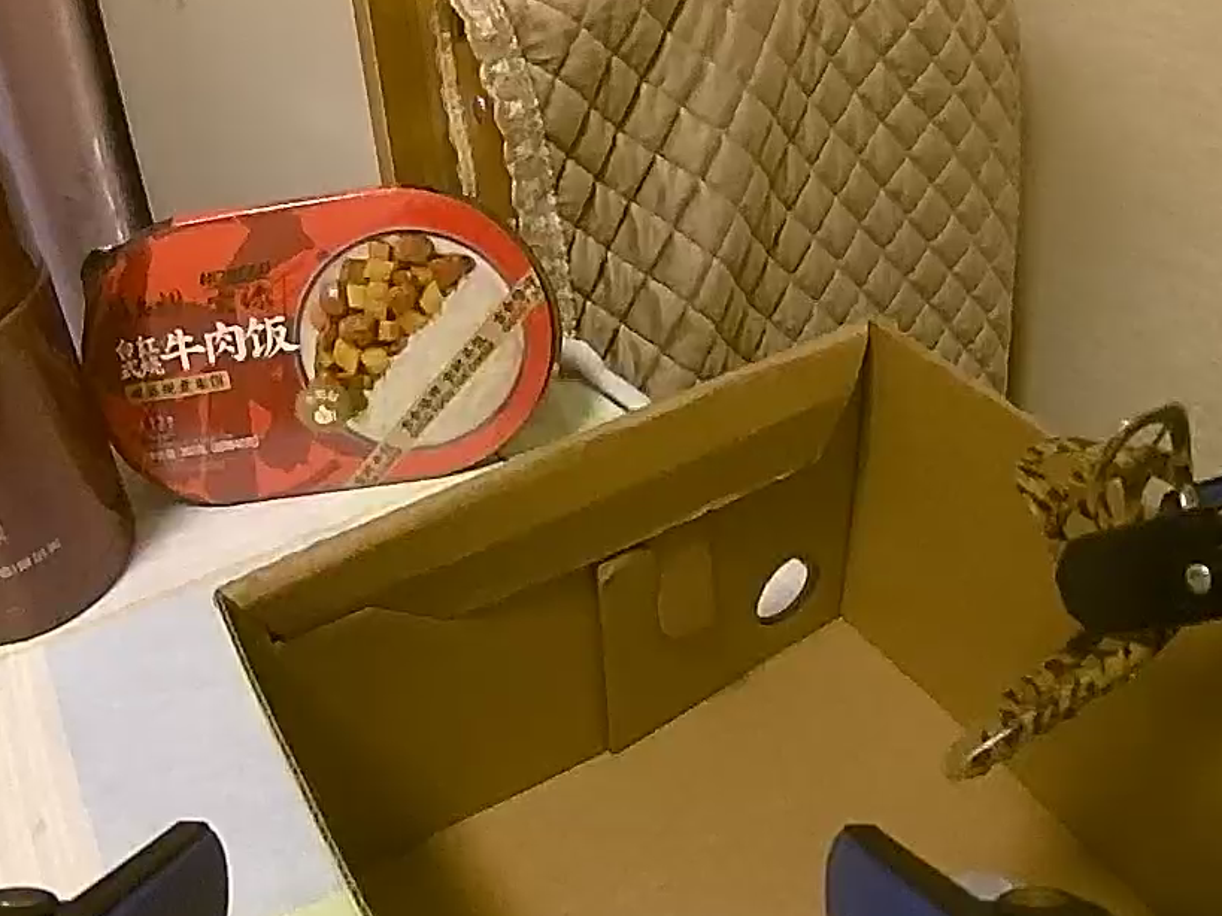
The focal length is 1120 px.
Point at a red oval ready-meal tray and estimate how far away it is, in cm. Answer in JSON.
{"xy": [372, 334], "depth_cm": 46.6}
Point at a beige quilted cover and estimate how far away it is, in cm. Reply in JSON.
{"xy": [761, 126], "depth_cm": 58.7}
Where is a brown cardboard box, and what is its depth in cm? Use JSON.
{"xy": [528, 691], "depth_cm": 33.6}
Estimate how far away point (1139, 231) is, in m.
0.710
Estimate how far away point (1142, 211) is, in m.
0.701
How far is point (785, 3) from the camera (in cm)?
56.4
